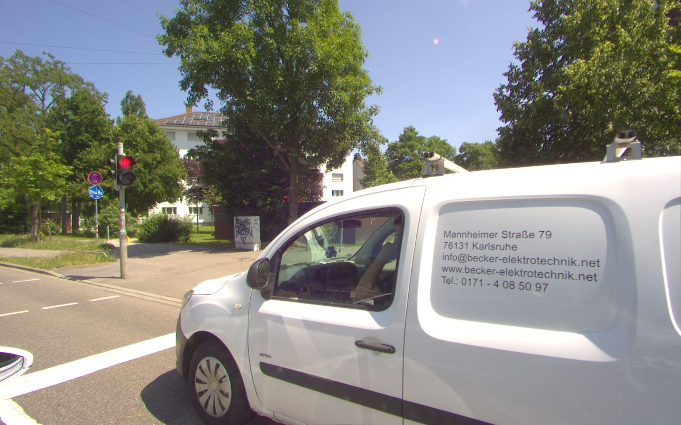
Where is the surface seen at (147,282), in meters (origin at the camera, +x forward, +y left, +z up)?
(8.17, 4.55, -1.44)

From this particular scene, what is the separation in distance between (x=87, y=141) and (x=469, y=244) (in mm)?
41278

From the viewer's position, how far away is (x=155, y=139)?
29.4 m

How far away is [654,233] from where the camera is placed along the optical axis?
1.31m

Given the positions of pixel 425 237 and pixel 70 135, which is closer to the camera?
pixel 425 237

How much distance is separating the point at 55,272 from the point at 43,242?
1042 centimetres

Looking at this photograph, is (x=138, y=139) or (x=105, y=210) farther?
(x=138, y=139)

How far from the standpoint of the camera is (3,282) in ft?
28.0

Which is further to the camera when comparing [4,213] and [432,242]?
[4,213]

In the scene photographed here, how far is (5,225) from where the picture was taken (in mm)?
33025

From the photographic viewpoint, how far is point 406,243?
1.73 m

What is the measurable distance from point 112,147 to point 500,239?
36238mm

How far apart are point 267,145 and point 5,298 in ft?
37.1

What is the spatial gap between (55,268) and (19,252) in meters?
7.36

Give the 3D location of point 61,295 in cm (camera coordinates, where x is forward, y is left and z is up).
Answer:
(703, 565, -149)

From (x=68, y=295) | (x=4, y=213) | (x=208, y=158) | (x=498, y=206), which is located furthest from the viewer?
(x=4, y=213)

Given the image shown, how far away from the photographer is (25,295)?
6996 millimetres

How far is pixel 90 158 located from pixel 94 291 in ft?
98.8

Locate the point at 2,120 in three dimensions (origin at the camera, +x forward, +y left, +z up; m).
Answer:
(24.86, 24.14, 6.74)

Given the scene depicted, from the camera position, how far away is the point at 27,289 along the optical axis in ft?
24.8

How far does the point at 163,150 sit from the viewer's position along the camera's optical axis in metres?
30.3

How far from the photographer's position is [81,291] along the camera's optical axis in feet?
24.4

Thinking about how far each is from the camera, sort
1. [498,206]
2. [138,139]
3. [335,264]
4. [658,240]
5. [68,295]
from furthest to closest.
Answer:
[138,139] > [68,295] > [335,264] > [498,206] > [658,240]
